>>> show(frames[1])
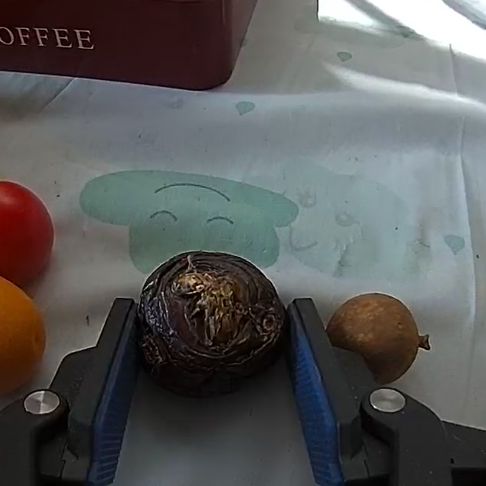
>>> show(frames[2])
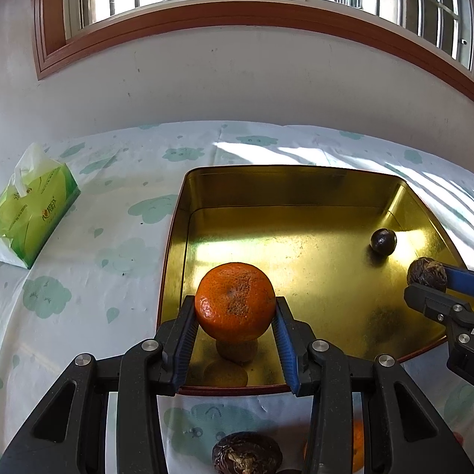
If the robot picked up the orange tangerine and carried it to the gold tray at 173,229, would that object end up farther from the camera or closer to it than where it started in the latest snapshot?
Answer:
Farther.
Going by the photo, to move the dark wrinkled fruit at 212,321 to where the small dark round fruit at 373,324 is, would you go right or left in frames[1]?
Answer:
Right.
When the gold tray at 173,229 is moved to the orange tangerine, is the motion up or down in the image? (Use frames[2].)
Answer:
Down.
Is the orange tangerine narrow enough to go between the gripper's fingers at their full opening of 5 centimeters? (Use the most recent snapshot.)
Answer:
Yes.
